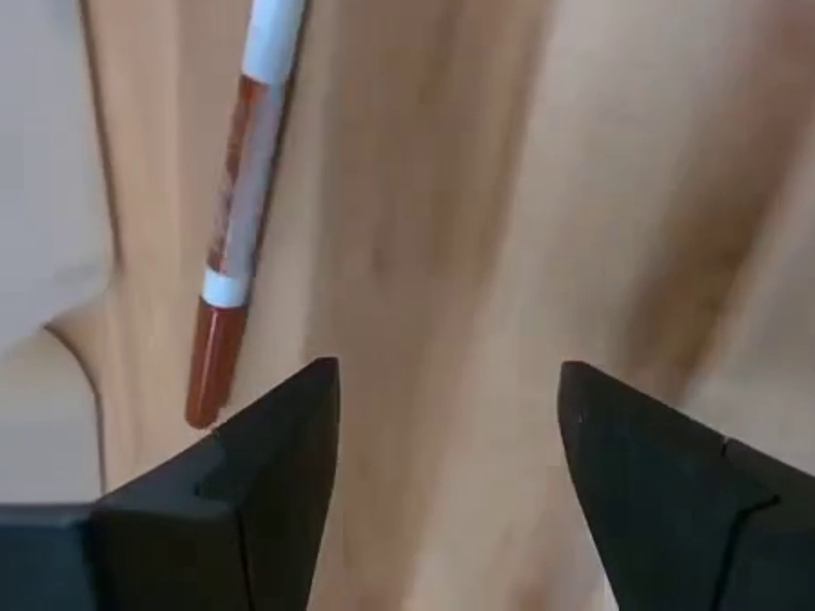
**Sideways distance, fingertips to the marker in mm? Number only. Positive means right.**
-39

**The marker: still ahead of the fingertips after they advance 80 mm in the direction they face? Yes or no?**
no

